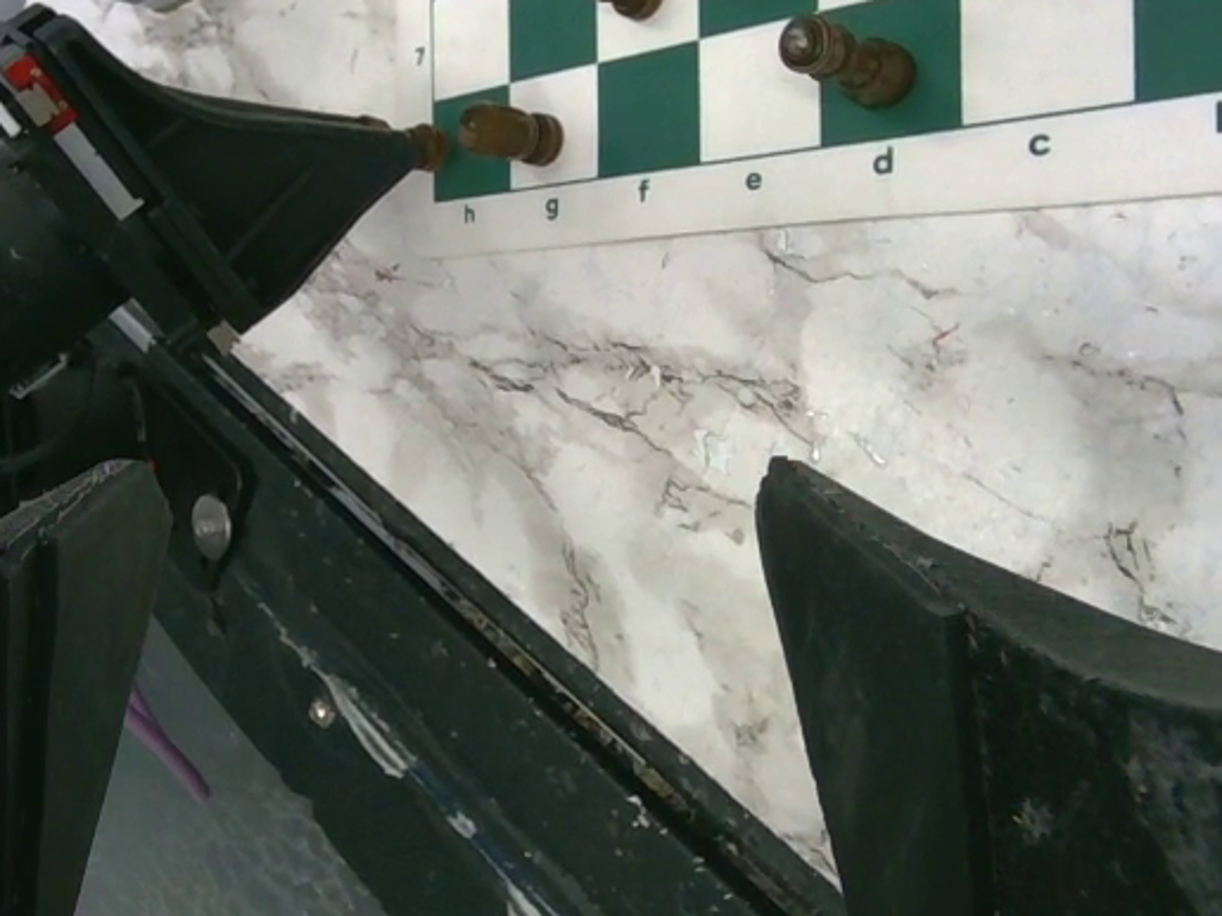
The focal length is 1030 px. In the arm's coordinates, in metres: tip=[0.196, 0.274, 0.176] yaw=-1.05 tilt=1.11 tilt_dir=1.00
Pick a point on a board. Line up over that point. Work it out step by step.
Board: at (1180, 43)
Spot straight below the gripper: (896, 441)
Gap right in the image ≈ 0.067 m
Gap up in the image ≈ 0.087 m
Image right, in the arm's axes = (cos(yaw), sin(yaw)) = (cos(-1.05), sin(-1.05)) = (0.498, -0.867)
Image up, in the arm's axes = (-sin(yaw), cos(yaw)) = (0.867, 0.498)
Move = gap right × image right + gap up × image up = 0.067 × (0.498, -0.867) + 0.087 × (0.867, 0.498) = (0.109, -0.015) m
Goal = tip + move = (0.196, 0.274) + (0.109, -0.015) = (0.305, 0.259) m
Distance to move = √(0.109² + (-0.015)²) = 0.110 m
Lined up before moving (within 0.02 m)? 0.110 ≥ 0.02, so no
